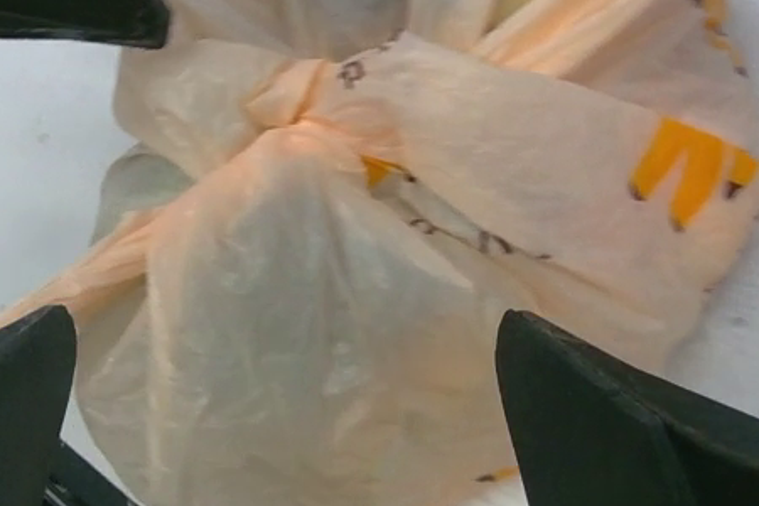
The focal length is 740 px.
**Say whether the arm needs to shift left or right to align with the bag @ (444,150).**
Right!

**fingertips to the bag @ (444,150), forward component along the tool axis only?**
About 0.066 m, forward only.

